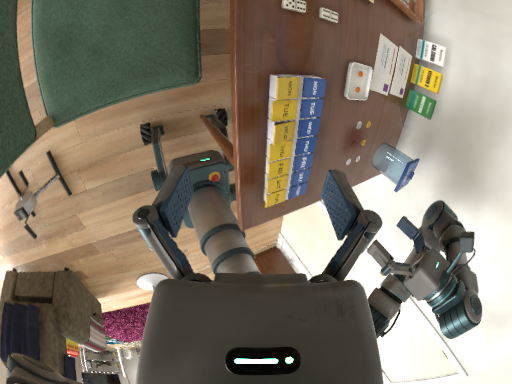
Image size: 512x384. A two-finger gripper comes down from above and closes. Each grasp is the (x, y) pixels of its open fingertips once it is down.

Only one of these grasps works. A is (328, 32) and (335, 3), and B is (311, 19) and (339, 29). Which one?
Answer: A

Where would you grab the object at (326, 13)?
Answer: [[326, 25], [328, 5]]

